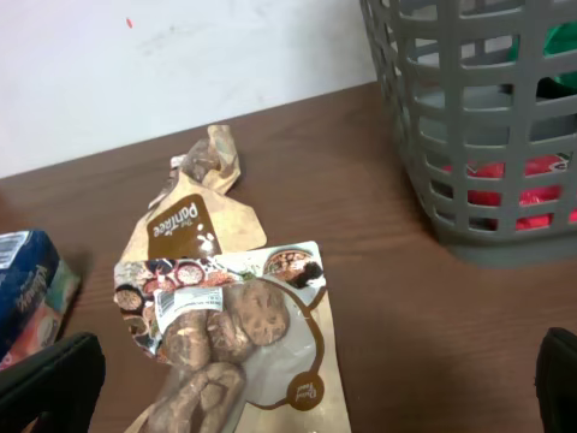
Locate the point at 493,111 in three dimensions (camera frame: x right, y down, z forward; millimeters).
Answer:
(99, -51, 188)

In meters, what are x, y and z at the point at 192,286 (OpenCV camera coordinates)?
(-0.071, 0.052, 0.289)

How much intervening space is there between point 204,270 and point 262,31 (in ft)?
1.297

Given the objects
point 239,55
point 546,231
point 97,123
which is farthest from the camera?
point 97,123

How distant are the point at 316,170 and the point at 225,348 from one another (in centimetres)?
25.3

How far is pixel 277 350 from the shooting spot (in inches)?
10.49

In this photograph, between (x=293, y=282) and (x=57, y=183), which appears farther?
(x=57, y=183)

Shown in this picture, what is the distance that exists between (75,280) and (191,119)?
1.098ft

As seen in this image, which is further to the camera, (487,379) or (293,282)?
(293,282)

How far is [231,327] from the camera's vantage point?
25.5 centimetres

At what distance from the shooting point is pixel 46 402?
0.074 meters

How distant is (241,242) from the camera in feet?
1.177

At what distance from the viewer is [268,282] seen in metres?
0.295

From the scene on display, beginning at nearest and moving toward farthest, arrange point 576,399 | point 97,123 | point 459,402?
point 576,399, point 459,402, point 97,123

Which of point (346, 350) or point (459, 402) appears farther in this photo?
point (346, 350)

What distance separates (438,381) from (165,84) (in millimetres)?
546

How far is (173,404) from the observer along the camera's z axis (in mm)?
228

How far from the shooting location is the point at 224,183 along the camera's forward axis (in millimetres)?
443

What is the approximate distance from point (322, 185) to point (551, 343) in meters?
0.342

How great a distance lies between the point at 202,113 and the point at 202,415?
0.492m

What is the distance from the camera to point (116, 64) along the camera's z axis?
0.574 metres

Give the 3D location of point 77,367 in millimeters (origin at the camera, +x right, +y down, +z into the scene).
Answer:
(-46, 33, 84)

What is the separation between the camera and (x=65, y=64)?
1.876 feet
